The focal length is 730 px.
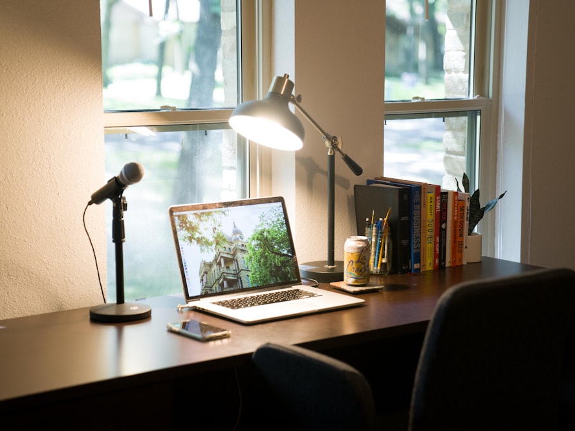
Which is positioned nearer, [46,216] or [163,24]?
[46,216]

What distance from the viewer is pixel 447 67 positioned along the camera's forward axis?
2.77 meters

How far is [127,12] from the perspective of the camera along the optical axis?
209 centimetres

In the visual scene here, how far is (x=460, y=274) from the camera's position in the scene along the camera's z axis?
7.37 ft

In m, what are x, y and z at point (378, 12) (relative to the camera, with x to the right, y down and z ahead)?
(0.30, -0.66, 2.37)

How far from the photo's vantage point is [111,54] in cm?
207

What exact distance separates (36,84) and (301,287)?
885mm

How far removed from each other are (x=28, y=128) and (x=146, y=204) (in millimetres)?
482

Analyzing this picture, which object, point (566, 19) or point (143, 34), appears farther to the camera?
point (566, 19)

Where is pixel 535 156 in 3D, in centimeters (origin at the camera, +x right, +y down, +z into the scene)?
(95, -23, 277)

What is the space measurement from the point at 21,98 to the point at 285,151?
85 cm

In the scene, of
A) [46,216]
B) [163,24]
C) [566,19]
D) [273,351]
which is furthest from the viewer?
[566,19]

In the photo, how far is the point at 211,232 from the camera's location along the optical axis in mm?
1969

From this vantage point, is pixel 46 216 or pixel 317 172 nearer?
pixel 46 216

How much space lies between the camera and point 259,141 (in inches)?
81.4

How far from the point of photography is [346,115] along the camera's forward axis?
2.35m

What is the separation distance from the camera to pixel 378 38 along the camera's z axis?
2382 millimetres

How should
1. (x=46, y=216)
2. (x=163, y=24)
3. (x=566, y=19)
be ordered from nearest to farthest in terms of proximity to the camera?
(x=46, y=216), (x=163, y=24), (x=566, y=19)

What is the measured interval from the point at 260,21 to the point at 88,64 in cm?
66

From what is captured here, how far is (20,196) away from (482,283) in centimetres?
114

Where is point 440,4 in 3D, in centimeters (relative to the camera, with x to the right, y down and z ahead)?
(57, -79, 272)

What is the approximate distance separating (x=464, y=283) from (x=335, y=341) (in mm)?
449

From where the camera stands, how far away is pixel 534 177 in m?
2.78
